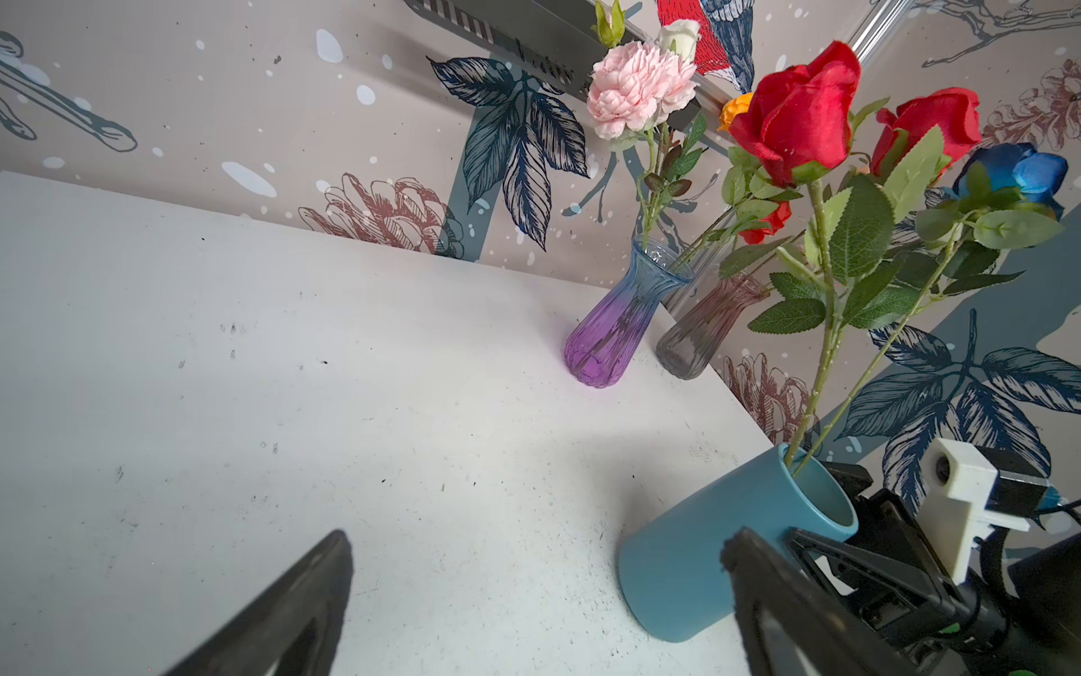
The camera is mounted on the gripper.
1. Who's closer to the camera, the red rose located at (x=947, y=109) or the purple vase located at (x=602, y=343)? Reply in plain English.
The red rose, it seems.
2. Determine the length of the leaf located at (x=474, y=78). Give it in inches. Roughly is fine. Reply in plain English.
Around 4 inches long.
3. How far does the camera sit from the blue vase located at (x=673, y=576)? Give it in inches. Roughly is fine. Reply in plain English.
Around 14 inches.
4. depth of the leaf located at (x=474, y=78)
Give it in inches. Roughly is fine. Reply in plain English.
It's roughly 22 inches from the lens.
